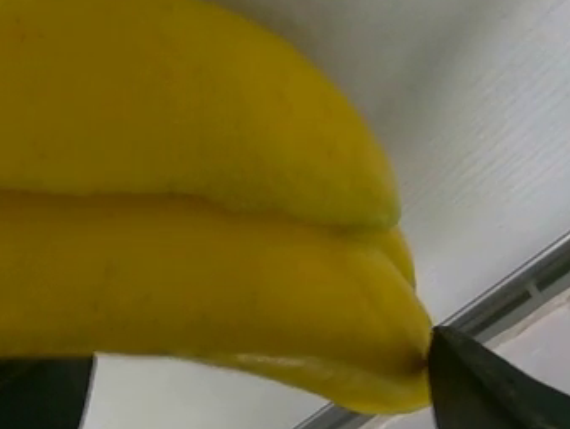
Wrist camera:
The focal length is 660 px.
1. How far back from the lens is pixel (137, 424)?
About 268 millimetres.
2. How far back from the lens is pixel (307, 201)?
About 120 millimetres.
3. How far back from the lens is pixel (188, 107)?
About 110 millimetres.
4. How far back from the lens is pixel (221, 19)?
About 125 millimetres.
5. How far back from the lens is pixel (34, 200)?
About 104 millimetres.
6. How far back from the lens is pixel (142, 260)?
About 103 millimetres.
